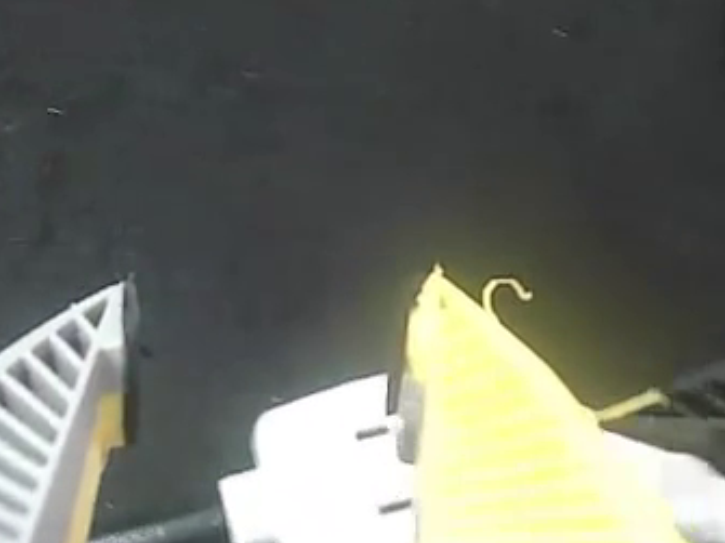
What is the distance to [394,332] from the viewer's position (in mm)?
194

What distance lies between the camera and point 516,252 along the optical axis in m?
0.205

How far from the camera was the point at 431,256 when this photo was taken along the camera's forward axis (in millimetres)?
201

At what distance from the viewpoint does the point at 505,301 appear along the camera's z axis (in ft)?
0.657

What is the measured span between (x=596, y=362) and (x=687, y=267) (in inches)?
1.16

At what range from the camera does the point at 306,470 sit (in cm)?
16.5

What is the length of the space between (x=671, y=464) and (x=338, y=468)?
5.2 cm

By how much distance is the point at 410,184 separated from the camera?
0.678 ft

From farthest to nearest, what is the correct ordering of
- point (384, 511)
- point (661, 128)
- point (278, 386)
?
point (661, 128) → point (278, 386) → point (384, 511)

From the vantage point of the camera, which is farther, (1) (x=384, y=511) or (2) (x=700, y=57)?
(2) (x=700, y=57)

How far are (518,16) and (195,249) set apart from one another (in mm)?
93

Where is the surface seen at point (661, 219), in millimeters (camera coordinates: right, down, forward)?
(61, -11, 213)

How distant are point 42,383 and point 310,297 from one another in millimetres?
93

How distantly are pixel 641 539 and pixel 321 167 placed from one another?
0.130 m

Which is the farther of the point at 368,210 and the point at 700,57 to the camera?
the point at 700,57

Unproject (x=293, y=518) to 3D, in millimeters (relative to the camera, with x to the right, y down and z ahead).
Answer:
(-11, 39, 163)

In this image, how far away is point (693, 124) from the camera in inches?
8.77

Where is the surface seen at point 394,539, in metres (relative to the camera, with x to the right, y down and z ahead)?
(0.005, 0.042, 0.163)

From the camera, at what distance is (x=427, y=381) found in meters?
0.100

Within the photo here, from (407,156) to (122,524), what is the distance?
9.3 cm

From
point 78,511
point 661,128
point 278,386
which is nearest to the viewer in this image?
point 78,511

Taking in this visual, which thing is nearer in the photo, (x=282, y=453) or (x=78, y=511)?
(x=78, y=511)

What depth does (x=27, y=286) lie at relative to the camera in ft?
0.609
